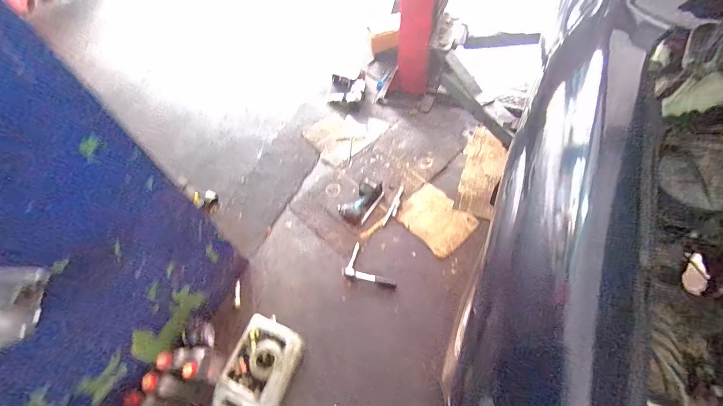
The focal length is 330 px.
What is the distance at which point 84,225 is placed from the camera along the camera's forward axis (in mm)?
878

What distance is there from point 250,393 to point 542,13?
2.540m

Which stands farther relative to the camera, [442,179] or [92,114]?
[442,179]

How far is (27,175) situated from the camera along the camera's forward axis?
70.8cm

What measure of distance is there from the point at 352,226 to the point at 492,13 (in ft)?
5.341

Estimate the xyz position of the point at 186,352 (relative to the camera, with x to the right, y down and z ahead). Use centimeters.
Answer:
(-68.7, 58.8, 129.6)

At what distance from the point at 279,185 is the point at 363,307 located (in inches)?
33.40

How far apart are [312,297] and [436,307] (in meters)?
0.577

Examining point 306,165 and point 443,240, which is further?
point 306,165

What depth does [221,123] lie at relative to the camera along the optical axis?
2190mm

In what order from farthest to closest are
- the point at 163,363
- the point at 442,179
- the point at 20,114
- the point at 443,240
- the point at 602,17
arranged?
the point at 442,179 → the point at 443,240 → the point at 163,363 → the point at 602,17 → the point at 20,114

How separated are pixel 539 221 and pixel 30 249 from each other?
1.140 meters

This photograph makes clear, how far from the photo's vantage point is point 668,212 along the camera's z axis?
55.0 cm

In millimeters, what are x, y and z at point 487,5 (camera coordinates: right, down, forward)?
(797, -1256, 2091)

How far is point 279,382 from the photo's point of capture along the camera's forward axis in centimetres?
122.9

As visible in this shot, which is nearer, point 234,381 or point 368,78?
point 234,381

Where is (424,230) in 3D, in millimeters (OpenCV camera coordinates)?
(323, 142, 1697)

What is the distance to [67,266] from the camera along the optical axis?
875mm

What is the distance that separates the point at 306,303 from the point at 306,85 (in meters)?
1.672

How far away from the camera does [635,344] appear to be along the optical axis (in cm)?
40.0

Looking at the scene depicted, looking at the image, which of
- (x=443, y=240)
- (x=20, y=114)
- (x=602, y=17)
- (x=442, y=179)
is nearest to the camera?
(x=20, y=114)

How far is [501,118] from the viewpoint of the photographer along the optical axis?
6.018 feet

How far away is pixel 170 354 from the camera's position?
1.248 meters
